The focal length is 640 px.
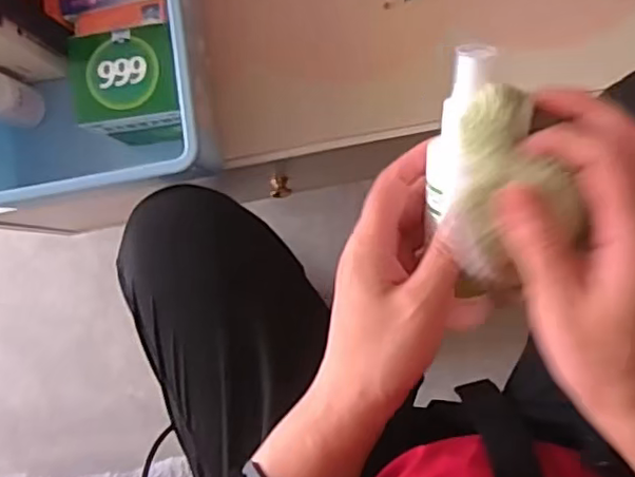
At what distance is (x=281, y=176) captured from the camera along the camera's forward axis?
70.5cm

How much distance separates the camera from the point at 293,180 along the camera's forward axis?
2.290ft

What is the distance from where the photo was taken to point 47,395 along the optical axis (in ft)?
3.41

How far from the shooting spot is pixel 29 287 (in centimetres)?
104.7

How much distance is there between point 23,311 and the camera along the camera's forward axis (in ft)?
3.44

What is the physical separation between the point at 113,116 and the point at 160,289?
162 mm

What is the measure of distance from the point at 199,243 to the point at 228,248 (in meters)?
0.03

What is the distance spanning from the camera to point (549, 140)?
0.27 metres

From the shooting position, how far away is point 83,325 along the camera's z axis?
1036mm

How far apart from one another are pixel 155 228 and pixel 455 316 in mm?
255

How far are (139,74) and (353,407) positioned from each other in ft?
1.18

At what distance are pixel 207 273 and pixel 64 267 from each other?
0.63m

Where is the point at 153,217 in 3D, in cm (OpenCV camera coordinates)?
(-12.1, -1.5, 50.1)

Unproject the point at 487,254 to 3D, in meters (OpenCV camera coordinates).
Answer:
(0.080, 0.008, 0.292)

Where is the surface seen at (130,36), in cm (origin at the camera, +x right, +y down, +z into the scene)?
(-15.1, -16.6, 54.8)

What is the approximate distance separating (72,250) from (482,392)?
0.74 metres

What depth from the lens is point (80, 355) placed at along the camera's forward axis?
3.396 feet

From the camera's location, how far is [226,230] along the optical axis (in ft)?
1.72
